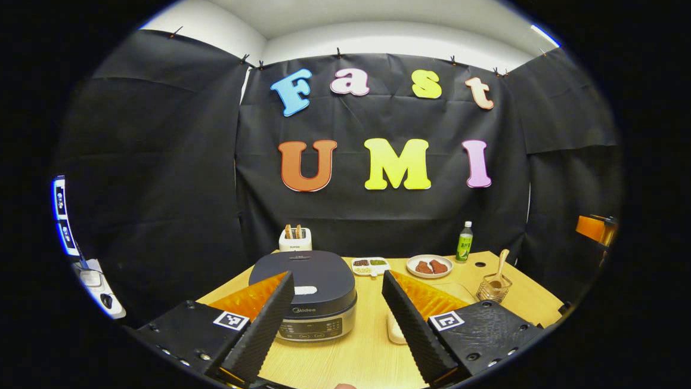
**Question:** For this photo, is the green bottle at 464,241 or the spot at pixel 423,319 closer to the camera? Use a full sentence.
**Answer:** Between the green bottle at 464,241 and the spot at pixel 423,319, the one more in the foreground is the spot at pixel 423,319.

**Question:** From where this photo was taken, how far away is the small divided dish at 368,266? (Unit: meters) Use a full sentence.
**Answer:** The camera is separated from the small divided dish at 368,266 by 0.707 m.

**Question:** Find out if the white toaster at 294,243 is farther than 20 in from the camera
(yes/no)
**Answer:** Yes

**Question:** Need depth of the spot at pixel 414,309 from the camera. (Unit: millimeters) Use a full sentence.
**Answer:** The distance between the lens and the spot at pixel 414,309 is 85 mm.

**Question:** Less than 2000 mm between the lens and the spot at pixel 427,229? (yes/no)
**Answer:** Yes

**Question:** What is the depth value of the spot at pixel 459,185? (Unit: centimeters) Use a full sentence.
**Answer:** From the viewpoint of this photo, the spot at pixel 459,185 is 84.4 cm away.

